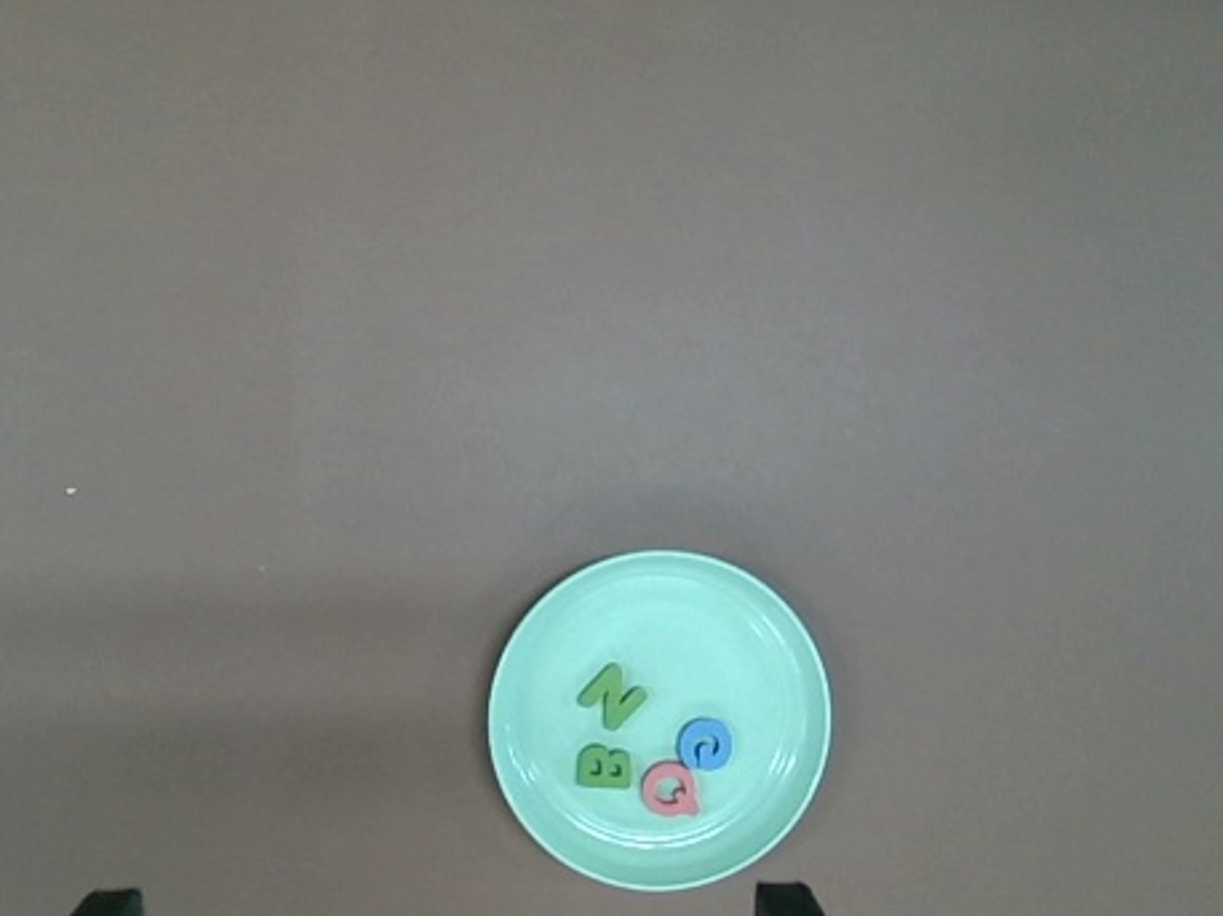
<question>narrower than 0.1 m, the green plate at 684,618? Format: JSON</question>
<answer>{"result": false}</answer>
